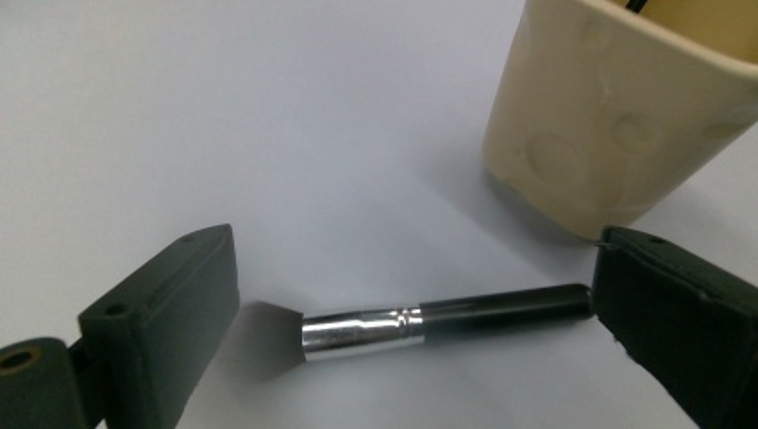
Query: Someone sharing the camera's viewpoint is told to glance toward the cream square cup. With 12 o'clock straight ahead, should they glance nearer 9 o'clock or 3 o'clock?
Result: 3 o'clock
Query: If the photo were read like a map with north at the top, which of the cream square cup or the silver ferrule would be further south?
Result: the silver ferrule
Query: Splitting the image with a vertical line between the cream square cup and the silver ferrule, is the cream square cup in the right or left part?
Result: right
